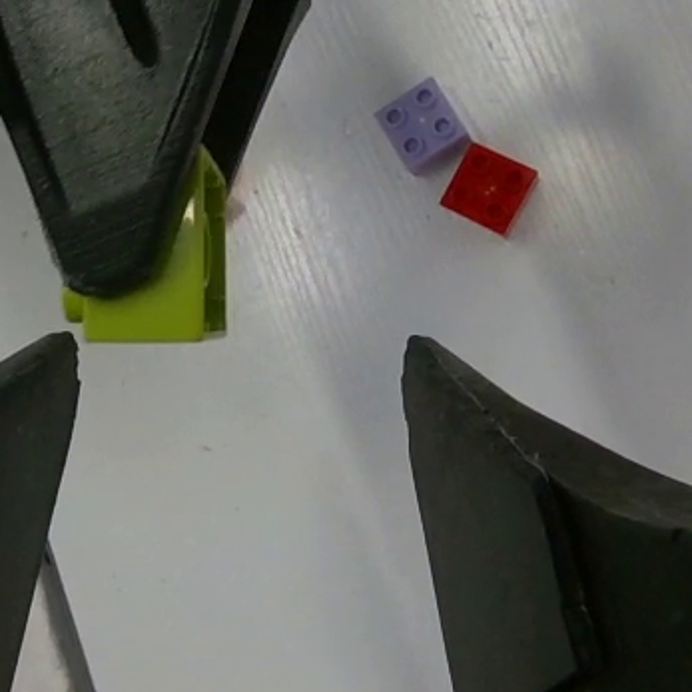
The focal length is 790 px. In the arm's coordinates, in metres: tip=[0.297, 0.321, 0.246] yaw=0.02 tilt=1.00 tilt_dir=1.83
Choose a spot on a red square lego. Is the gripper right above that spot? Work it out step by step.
Red square lego: pixel (491, 188)
Going straight down, the gripper lands at: (430, 335)
Offset right in the image ≈ 0.030 m
Offset up in the image ≈ 0.063 m
Image right, in the arm's axes = (cos(yaw), sin(yaw)) = (cos(0.02), sin(0.02)) = (1.000, 0.020)
Image up, in the arm's axes = (-sin(yaw), cos(yaw)) = (-0.020, 1.000)
Move = offset right · image right + offset up · image up = 0.030 · (1.000, 0.020) + 0.063 · (-0.020, 1.000) = (0.029, 0.064) m
Goal = tip + move = (0.297, 0.321) + (0.029, 0.064) = (0.326, 0.385) m
Distance to move = √(0.029² + 0.064²) = 0.070 m
Lined up (within 0.02 m)? 0.070 ≥ 0.02, so no
